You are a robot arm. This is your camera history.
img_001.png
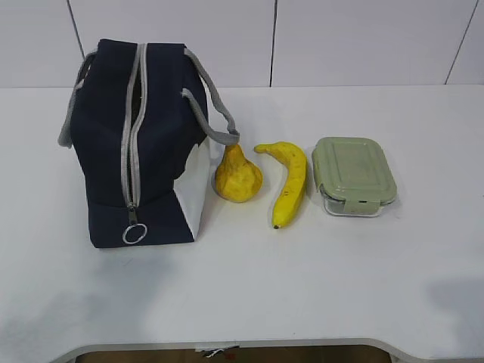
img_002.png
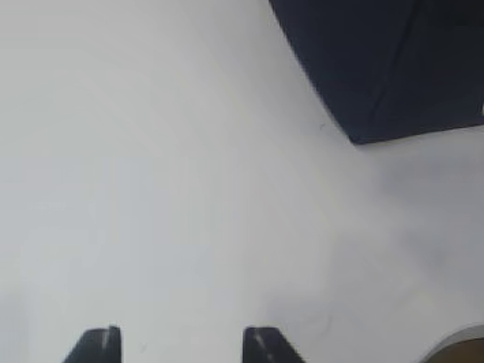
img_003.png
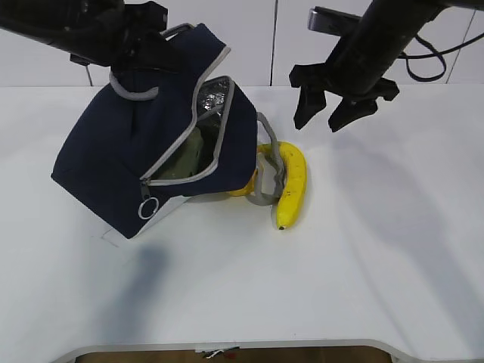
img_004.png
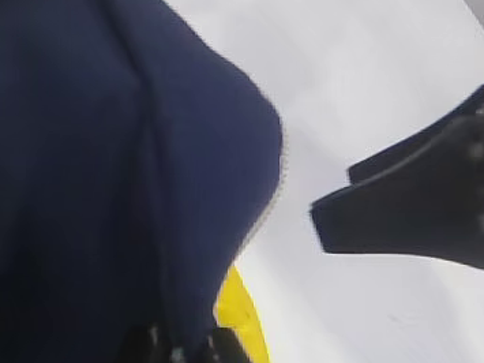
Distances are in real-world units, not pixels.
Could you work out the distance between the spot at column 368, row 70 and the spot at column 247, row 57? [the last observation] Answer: 5.3 inches.
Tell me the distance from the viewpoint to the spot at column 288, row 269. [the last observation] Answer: 17.7 inches.
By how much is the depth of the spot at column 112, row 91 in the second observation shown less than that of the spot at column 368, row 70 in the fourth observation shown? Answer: 5.3 inches.
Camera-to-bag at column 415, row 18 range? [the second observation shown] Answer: 14.0 inches.
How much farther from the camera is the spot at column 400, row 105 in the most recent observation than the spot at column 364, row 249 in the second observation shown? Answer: 8.2 inches.
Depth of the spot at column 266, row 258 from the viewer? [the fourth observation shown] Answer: 17.4 inches.
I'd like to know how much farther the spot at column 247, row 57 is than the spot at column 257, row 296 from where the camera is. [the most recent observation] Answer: 3.8 inches.
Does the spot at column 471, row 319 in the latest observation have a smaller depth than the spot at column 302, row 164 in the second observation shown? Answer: Nope.
